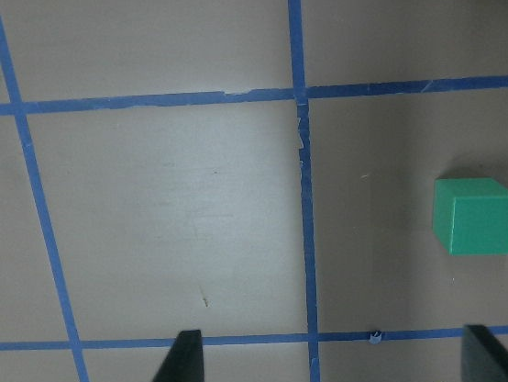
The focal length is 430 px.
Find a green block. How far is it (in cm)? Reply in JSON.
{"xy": [473, 223], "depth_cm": 33.0}
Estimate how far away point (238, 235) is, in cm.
39.2
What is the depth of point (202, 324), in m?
0.422
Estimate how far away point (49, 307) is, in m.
0.419
